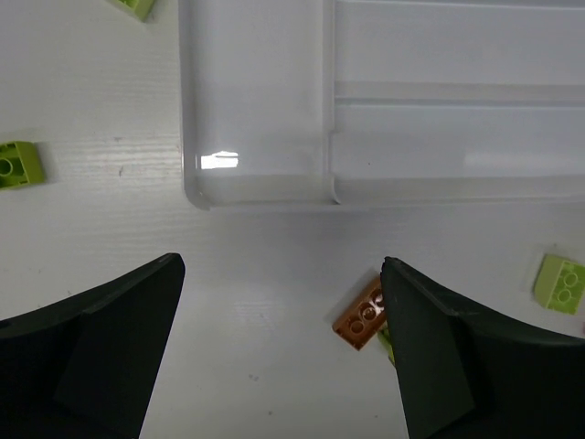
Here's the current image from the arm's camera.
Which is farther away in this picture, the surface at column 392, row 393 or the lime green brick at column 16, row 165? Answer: surface at column 392, row 393
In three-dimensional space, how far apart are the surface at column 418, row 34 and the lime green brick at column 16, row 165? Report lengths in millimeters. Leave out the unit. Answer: 322
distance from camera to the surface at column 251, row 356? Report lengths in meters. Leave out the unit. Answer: 0.322
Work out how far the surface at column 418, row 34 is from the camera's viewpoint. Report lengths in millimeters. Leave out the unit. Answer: 286
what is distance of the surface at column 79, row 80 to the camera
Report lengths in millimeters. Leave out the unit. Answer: 270
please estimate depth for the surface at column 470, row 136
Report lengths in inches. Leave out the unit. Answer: 12.0
